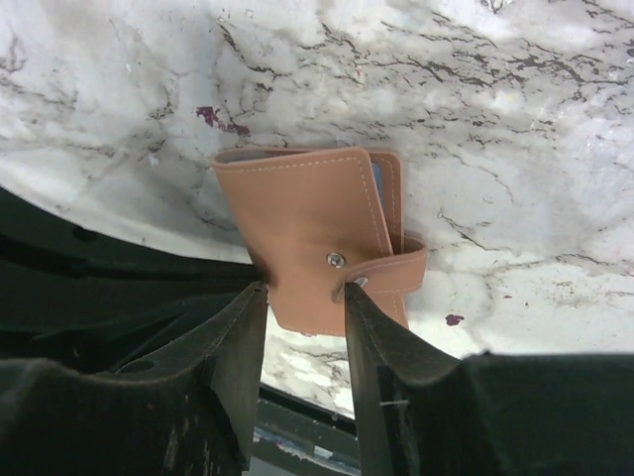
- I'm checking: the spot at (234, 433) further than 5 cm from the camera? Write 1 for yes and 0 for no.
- 1
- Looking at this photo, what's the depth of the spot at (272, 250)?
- 18 cm
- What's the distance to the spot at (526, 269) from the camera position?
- 16 cm
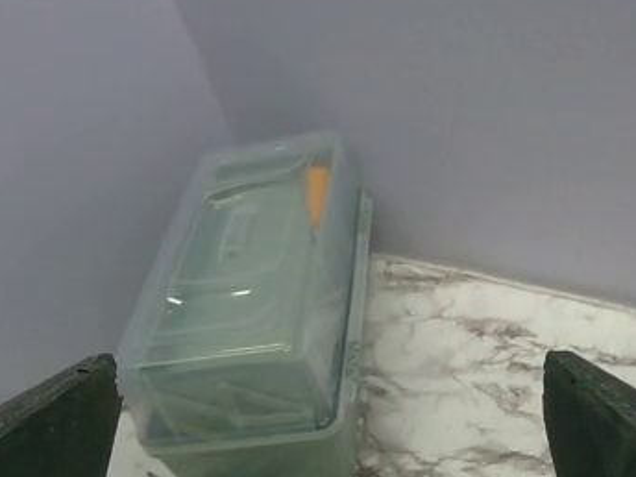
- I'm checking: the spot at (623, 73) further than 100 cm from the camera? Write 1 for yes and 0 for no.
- 0
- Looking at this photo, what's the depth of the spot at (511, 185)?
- 84 cm
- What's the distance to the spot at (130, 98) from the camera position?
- 95 cm
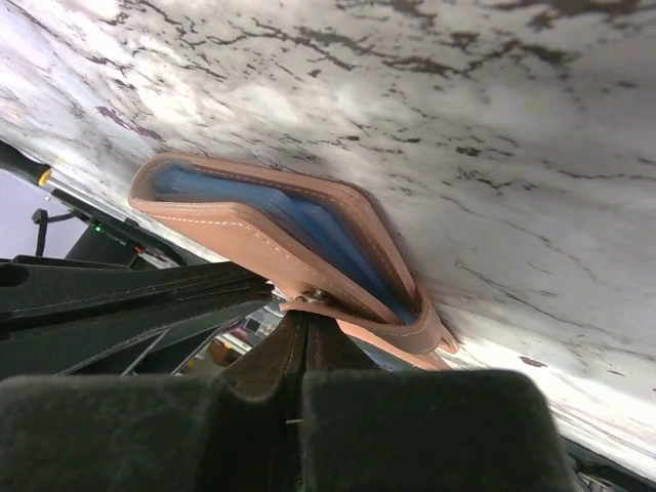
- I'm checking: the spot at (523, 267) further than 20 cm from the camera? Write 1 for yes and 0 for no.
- 0
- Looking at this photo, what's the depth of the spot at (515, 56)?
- 4 cm
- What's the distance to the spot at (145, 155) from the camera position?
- 14 cm
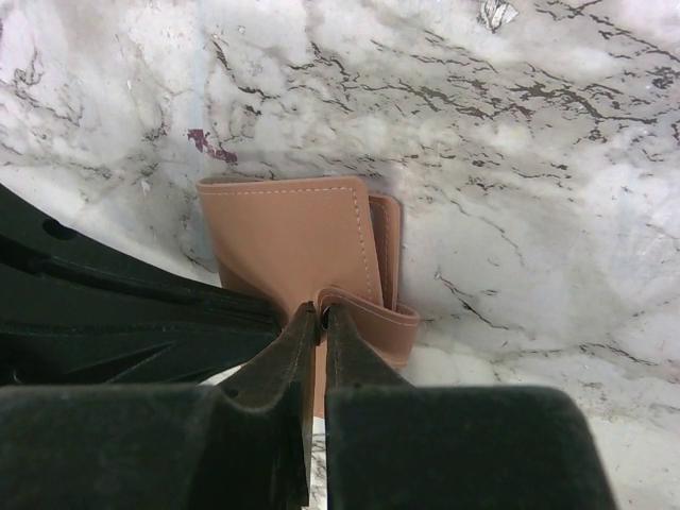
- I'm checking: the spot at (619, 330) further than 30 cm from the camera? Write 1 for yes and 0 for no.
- 0
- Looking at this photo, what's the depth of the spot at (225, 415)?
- 4 cm
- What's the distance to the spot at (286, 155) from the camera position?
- 15 cm
